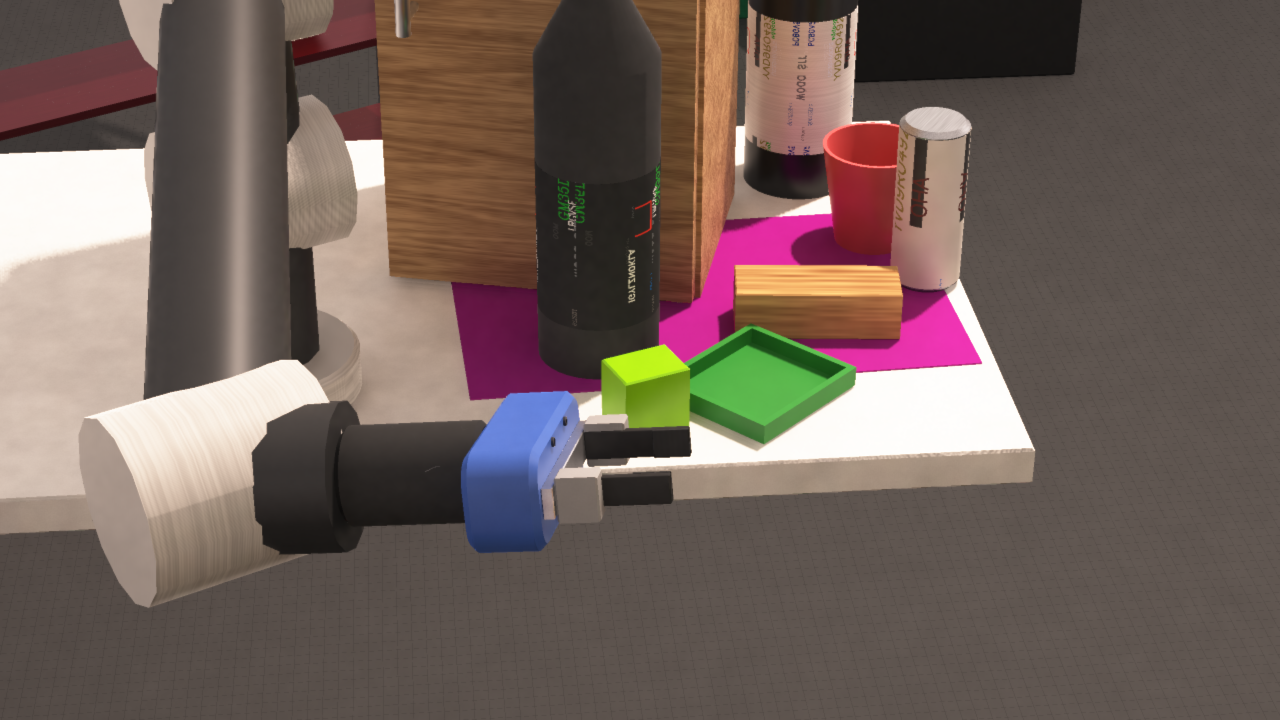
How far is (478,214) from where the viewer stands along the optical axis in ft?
5.964

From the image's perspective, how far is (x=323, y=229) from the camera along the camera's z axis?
1.630 meters

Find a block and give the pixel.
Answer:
(819, 301)

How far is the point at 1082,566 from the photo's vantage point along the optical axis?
8.611ft

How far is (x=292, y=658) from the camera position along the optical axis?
2479mm

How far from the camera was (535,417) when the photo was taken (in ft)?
4.030

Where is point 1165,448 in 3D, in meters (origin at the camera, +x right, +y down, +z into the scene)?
(0.614, 0.103, 2.831)

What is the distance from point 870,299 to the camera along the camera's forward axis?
5.791ft

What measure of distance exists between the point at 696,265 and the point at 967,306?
0.680 ft

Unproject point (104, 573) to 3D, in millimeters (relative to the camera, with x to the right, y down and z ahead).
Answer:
(-576, 230, 2606)

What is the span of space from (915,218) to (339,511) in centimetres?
70.7

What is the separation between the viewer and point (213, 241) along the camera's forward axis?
133.5 cm

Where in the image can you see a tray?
(763, 382)

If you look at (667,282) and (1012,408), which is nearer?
(1012,408)

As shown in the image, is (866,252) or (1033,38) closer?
(866,252)

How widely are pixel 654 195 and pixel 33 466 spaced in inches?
18.16

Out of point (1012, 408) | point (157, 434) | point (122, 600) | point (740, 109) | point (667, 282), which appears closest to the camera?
point (157, 434)

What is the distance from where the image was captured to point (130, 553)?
1232 mm

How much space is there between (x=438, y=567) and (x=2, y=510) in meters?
1.044
